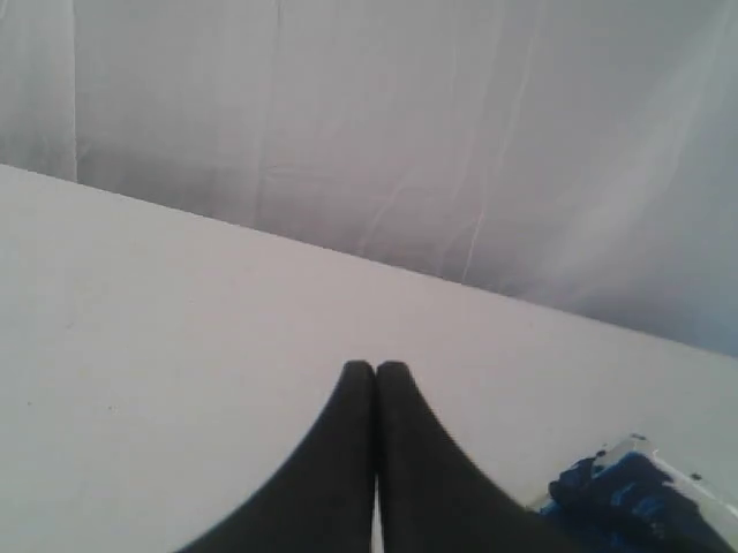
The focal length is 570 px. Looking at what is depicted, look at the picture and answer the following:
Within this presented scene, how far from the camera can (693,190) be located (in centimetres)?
72.7

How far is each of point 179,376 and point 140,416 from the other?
2.13 inches

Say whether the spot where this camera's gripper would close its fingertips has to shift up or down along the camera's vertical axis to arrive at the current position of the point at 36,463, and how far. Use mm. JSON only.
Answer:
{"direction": "down", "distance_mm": 100}

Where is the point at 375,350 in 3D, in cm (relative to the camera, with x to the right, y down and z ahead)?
(0.8, 10.1, 57.0)

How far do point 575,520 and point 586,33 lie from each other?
522 mm

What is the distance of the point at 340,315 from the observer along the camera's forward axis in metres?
0.618

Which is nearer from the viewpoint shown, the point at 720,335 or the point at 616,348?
the point at 616,348

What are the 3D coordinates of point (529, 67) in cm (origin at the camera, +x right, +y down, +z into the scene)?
(19.6, -22.2, 69.0)

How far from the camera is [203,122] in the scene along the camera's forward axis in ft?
2.533

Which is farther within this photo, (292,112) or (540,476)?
(292,112)

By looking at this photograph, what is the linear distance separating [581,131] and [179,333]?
53.2 centimetres

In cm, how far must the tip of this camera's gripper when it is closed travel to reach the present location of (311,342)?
44.3

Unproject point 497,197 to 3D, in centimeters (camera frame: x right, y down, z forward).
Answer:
(17.7, -7.2, 77.1)

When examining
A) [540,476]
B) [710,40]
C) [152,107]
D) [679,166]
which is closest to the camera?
[540,476]

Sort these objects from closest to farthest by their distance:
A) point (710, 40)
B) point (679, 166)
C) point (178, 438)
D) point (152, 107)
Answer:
point (178, 438) < point (710, 40) < point (679, 166) < point (152, 107)

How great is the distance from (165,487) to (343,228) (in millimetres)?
502

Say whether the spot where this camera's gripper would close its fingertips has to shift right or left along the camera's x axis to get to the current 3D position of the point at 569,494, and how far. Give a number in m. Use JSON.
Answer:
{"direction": "right", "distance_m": 0.154}

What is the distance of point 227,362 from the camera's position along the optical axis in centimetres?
49.4

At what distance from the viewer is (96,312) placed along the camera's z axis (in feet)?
1.690

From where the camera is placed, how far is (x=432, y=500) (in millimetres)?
69

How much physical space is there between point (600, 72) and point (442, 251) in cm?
30.6

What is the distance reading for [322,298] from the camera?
0.644 metres

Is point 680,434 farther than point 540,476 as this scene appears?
Yes

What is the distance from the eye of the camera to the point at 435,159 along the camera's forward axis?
0.758 meters

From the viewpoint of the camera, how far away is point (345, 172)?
781 millimetres

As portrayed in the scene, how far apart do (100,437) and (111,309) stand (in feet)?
0.541

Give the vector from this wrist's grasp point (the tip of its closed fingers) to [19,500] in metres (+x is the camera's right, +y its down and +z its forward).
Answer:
(-0.203, 0.113, 0.211)
